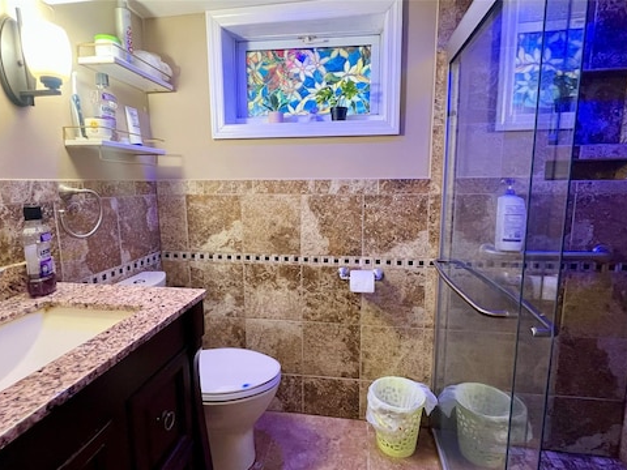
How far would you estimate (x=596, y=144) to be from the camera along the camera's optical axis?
4.77 ft

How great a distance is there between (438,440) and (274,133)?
64.7 inches

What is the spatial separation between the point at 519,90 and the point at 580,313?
1.01 m

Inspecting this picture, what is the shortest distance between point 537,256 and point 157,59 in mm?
1704

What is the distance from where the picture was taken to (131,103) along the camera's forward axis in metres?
1.63

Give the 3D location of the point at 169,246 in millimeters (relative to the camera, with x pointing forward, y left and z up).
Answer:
(1848, 760, -58)

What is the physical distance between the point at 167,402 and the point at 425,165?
4.54 feet

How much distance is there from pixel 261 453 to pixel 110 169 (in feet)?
4.72

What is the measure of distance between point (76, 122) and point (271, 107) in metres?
0.90

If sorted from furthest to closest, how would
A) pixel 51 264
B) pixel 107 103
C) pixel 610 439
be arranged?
pixel 610 439
pixel 107 103
pixel 51 264

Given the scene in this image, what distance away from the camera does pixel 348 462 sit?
1585 mm

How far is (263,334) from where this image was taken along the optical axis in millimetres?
1849

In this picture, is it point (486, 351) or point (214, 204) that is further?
point (214, 204)

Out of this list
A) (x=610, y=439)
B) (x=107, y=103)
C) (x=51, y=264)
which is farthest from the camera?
(x=610, y=439)

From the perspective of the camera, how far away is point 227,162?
1750mm

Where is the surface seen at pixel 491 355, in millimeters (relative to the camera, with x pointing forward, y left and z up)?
(1328, -659, -448)

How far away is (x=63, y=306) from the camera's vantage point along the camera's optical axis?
99 cm

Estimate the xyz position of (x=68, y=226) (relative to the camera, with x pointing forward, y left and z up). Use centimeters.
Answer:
(127, 89, 3)

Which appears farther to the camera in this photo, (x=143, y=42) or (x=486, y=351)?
(x=143, y=42)

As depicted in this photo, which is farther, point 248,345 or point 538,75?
point 248,345

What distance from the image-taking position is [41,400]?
0.55 metres

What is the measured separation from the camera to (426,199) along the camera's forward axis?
1.66 metres

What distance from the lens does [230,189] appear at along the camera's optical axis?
1761mm
